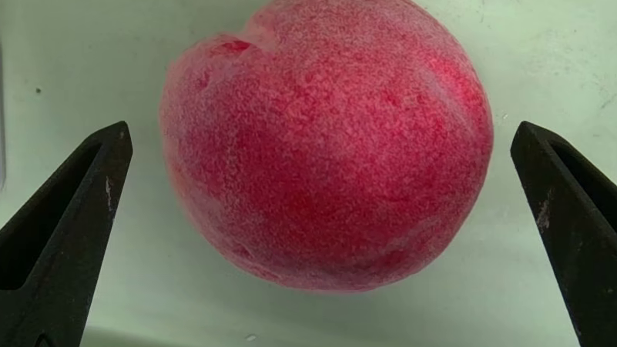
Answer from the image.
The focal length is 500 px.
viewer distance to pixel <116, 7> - 14.2 cm
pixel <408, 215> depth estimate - 8.7 cm
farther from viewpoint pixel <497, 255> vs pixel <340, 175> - pixel <497, 255>
